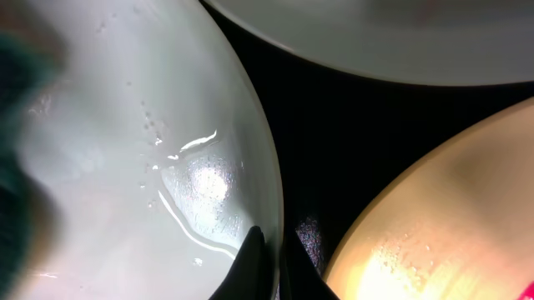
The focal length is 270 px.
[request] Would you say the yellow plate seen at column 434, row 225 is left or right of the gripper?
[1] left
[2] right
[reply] 2
